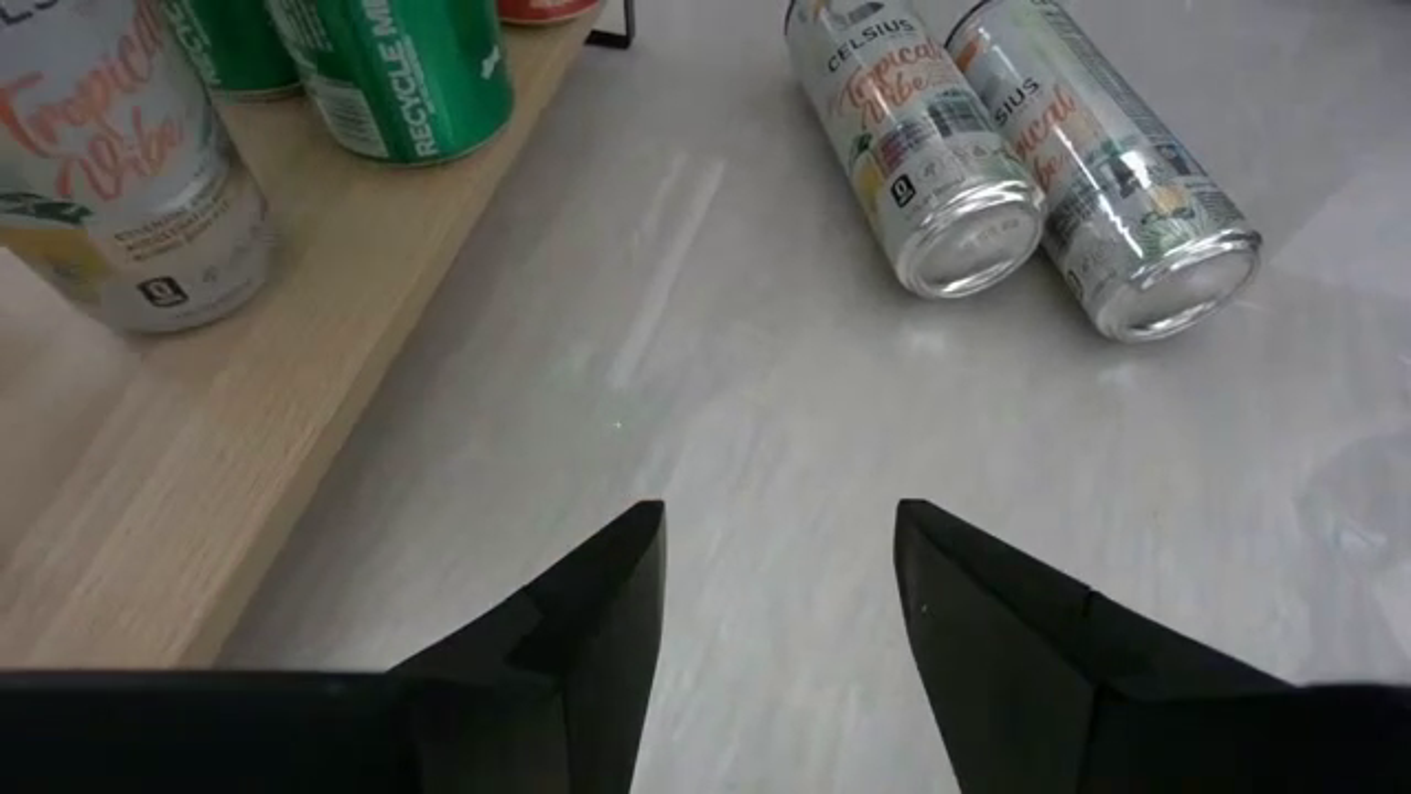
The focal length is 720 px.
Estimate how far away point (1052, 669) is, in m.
0.06
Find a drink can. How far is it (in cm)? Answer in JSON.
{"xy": [949, 190], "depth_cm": 24.3}
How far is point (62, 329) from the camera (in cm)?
20.0
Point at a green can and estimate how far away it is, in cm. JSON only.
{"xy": [400, 58], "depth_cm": 20.7}
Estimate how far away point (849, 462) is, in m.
0.25
